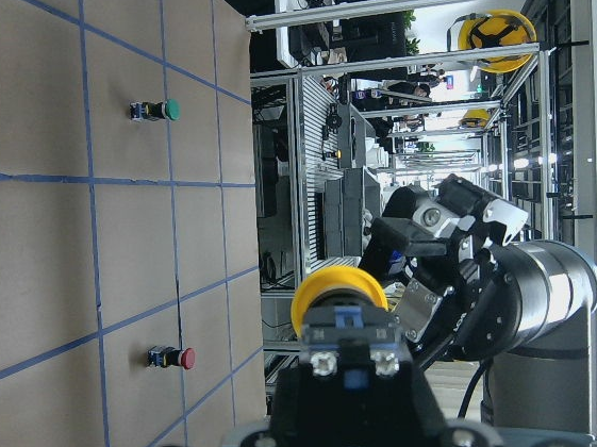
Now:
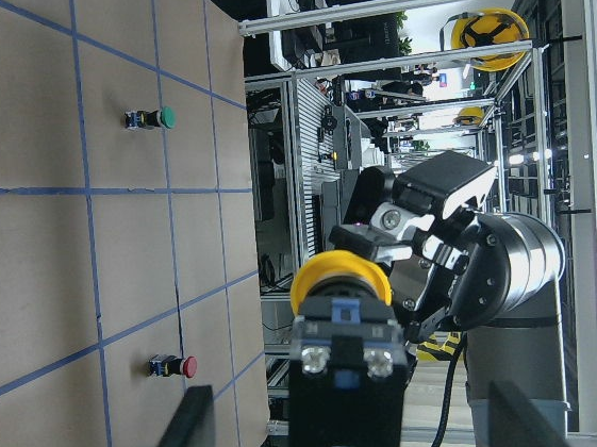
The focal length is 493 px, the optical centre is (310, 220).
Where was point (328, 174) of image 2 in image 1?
[331, 172]
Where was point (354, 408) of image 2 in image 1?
moved
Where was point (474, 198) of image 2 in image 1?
moved
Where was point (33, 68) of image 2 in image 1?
[40, 56]
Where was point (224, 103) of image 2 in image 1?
[229, 98]
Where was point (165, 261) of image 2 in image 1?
[166, 253]
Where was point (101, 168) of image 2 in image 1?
[105, 158]
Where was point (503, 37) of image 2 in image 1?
[510, 39]
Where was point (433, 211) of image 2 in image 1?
moved
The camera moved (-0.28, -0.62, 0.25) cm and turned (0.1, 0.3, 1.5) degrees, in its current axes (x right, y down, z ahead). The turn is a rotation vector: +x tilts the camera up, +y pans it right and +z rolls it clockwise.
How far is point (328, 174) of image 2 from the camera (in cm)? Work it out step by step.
Same point in image 1: (331, 172)
Lens distortion: small
With the camera's turn undone = (331, 172) rotated by (-0.1, -0.3, -1.5) degrees = (327, 172)
Parallax in y = 172 - 174 = -2 px, too small to triangulate
Estimated depth ≈ 248.9 cm
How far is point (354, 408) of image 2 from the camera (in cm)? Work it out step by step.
Same point in image 1: it moved, so can't triangulate
Estimated depth ≈ 15.9 cm
